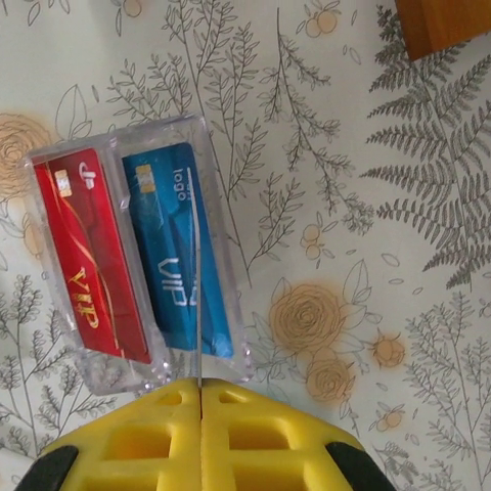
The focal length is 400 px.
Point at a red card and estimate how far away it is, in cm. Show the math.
Position in the image: (73, 184)
Endpoints: (65, 155), (117, 355)
Apparent size = sqrt((117 - 65)^2 + (355 - 155)^2) = 207 px
True size: about 8.9 cm
Distance = focal length * true size / apparent size = 400 * 8.9 / 207 = 17.2 cm
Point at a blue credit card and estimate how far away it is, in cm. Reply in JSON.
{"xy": [157, 173], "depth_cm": 15.2}
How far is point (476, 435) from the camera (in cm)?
25.2
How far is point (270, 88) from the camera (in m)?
0.20
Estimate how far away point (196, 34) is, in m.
0.19
